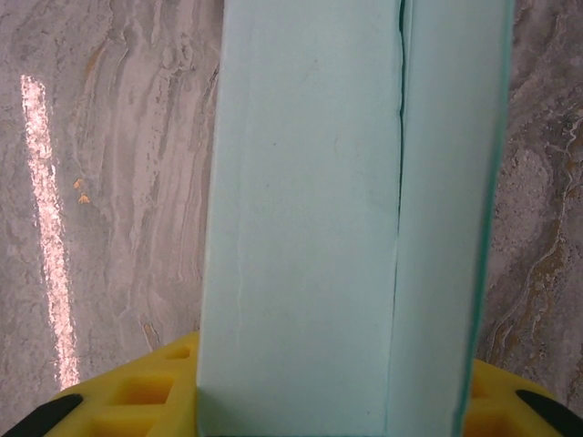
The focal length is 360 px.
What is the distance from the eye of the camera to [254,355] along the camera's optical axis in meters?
0.065

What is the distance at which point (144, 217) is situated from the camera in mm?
168

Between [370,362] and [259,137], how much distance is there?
0.047 meters

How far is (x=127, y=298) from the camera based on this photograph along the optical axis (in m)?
0.165

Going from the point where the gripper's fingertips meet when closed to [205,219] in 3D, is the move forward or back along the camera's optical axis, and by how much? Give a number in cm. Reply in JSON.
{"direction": "forward", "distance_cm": 7.8}

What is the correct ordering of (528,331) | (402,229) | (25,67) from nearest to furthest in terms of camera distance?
(402,229)
(25,67)
(528,331)

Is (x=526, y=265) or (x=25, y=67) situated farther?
(x=526, y=265)

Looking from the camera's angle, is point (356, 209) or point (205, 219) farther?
point (205, 219)

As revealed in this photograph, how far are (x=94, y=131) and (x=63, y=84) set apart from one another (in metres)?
0.026

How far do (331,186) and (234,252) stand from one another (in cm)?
2.2

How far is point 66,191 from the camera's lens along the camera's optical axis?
0.537ft

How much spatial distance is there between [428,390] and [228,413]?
0.036 meters

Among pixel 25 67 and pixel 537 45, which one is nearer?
pixel 25 67

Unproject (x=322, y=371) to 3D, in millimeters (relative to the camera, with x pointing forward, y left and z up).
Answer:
(64, -5, -28)

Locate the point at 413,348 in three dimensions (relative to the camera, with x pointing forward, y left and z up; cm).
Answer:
(6.0, -2.0, -2.2)

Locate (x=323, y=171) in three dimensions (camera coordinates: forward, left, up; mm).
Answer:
(67, -6, 9)

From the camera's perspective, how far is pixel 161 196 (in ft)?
0.554

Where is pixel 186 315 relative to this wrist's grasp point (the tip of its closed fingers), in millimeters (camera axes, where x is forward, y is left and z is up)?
(75, 52, -10)

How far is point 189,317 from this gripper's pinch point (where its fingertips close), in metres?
0.091

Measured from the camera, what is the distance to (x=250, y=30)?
70mm

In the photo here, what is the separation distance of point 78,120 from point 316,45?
0.143 meters

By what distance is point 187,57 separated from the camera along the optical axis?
0.566ft

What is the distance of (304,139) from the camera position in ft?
0.222

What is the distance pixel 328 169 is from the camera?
0.219 feet

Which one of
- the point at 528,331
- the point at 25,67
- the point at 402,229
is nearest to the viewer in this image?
the point at 402,229

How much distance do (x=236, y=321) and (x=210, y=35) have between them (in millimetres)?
157

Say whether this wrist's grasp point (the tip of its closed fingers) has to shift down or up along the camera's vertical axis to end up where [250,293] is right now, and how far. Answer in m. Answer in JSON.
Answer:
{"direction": "up", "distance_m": 0.022}
